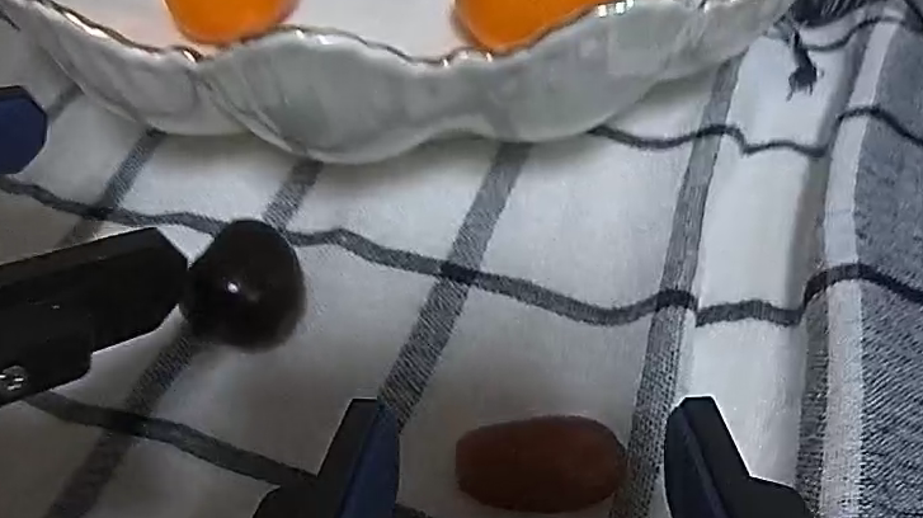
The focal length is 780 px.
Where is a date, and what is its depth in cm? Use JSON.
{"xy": [542, 461], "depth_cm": 14.2}
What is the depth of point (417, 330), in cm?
17.4
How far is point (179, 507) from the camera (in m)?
0.139
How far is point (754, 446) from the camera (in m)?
0.155
